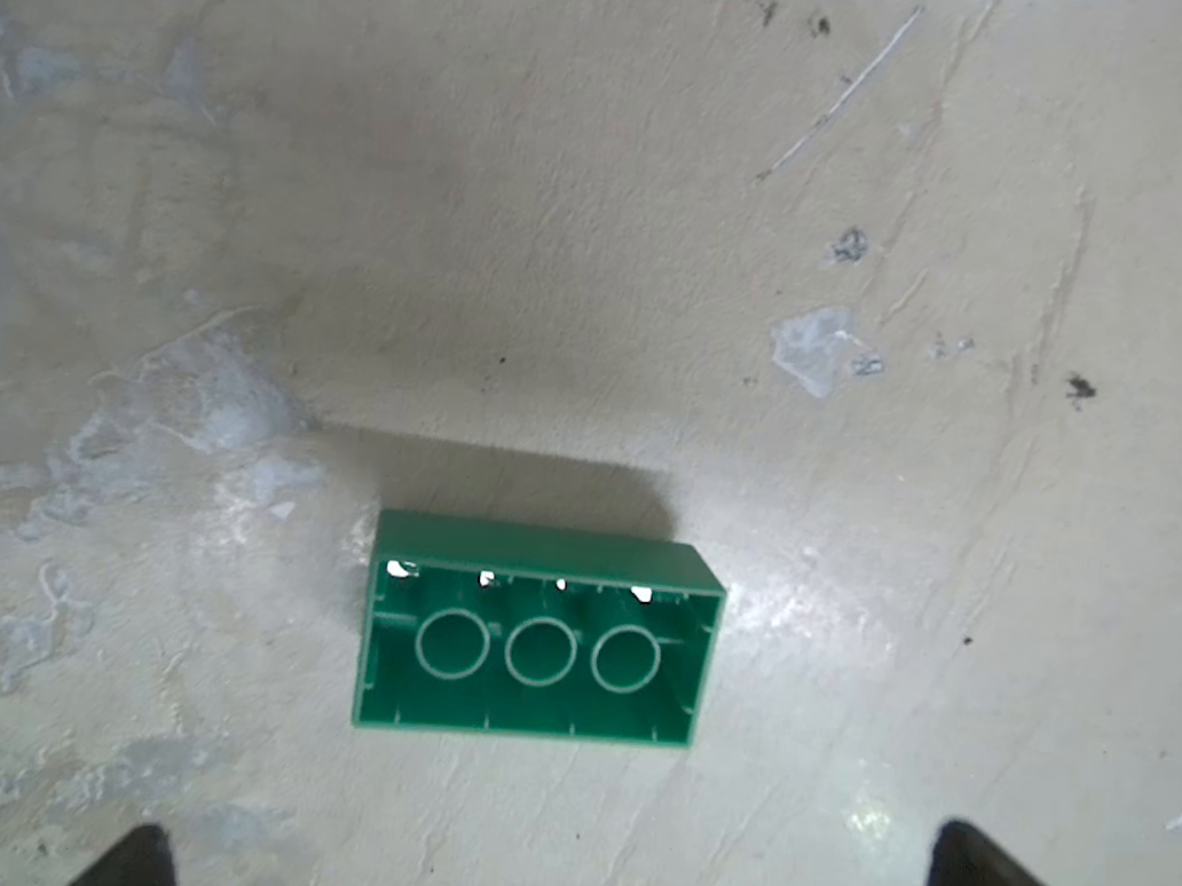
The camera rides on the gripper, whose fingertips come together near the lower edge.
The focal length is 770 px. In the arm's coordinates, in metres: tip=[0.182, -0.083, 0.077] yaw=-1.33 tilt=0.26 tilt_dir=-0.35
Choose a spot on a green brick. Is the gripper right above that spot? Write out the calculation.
Green brick: pixel (527, 629)
Spot straight below the gripper: (505, 654)
Error right in the picture ≈ 0.004 m
Error up in the picture ≈ 0.001 m
Picture right, in the arm's axes = (cos(yaw), sin(yaw)) = (cos(-1.33), sin(-1.33)) = (0.238, -0.971)
Picture up, in the arm's axes = (-sin(yaw), cos(yaw)) = (0.971, 0.238)
Move = error right × picture right + error up × picture up = 0.004 × (0.238, -0.971) + 0.001 × (0.971, 0.238) = (0.002, -0.004) m
Goal = tip + move = (0.182, -0.083) + (0.002, -0.004) = (0.184, -0.087) m
Length of the move = √(0.002² + (-0.004)²) = 0.004 m
Lined up (within 0.02 m)? 0.004 < 0.02, so yes
